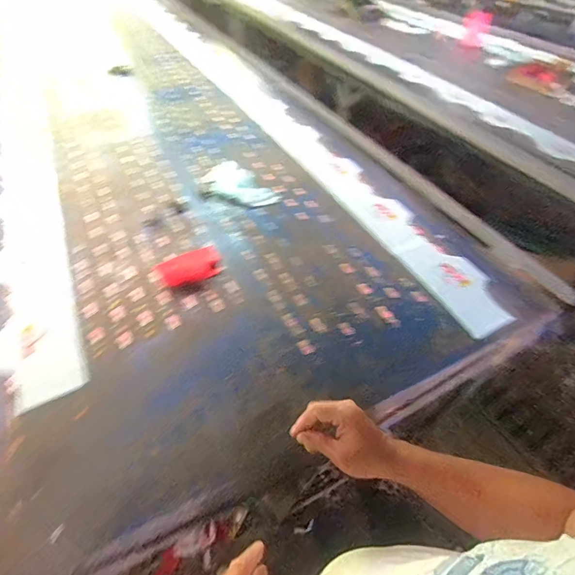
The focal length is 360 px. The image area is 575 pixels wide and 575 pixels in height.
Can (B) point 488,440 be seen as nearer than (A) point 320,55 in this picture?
Yes

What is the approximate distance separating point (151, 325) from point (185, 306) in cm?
8.2

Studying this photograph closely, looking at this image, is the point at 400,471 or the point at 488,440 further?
the point at 488,440

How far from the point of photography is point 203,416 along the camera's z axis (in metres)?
0.676

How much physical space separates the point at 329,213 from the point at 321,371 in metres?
0.482

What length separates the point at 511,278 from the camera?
0.898m

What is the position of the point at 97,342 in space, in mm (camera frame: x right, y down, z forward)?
(-395, 114, 743)

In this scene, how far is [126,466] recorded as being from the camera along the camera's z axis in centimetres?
61.8

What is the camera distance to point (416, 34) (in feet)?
7.341

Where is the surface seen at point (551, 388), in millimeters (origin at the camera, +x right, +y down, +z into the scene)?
(1297, 494, 1759)

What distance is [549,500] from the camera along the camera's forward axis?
1.413 feet

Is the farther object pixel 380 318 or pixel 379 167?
pixel 379 167

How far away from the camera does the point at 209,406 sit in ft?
2.248

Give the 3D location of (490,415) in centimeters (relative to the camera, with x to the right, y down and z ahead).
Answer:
(100.1, 63.1, 176.1)

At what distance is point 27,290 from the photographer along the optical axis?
83.5 cm

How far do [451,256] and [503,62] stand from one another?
1908mm

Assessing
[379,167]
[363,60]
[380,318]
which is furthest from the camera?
[363,60]

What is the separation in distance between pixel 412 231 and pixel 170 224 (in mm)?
682

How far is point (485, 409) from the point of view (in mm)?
1759

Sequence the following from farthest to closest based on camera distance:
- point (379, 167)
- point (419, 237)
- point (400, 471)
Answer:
1. point (379, 167)
2. point (419, 237)
3. point (400, 471)

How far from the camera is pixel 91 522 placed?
561mm

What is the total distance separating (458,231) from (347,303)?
466 millimetres

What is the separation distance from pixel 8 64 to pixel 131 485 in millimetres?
2155
